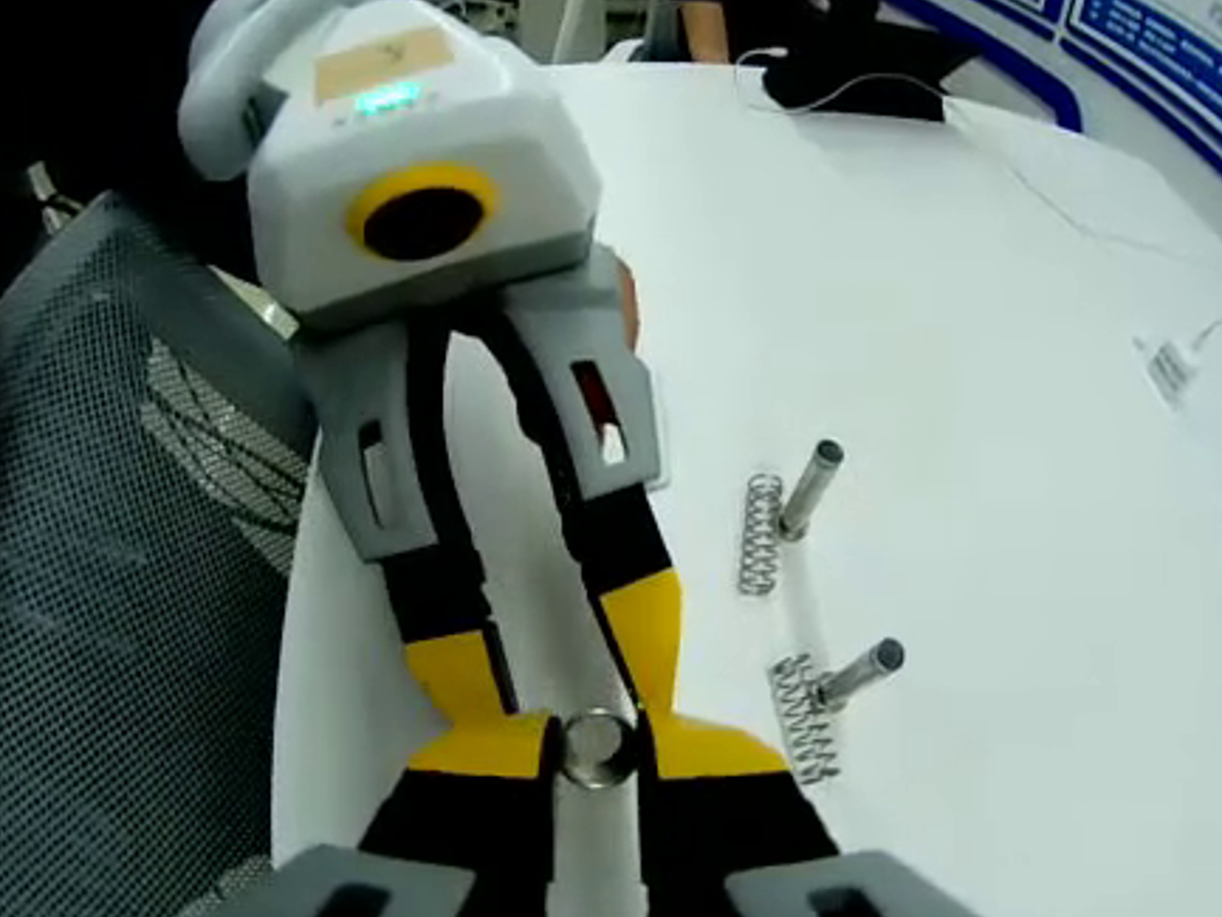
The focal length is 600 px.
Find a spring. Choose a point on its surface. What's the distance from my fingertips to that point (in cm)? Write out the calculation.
Where the fingertips would meet: at (617, 708), depth ≈ 12.5 cm
Spring: at (763, 486), depth ≈ 25.0 cm
Forward = object depth - fingertip depth = 25.0 - 12.5 = 12.5 cm
Right of the fingertips ≈ 6.6 cm
Down from the fingertips ≈ -4.0 cm
Straight-line distance = √(forward² + right² + down²) = √(12.5² + 6.6² + (-4.0)²) = 14.7 cm
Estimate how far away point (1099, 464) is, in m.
0.27
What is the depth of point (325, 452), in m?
0.14
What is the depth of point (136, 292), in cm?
20.4
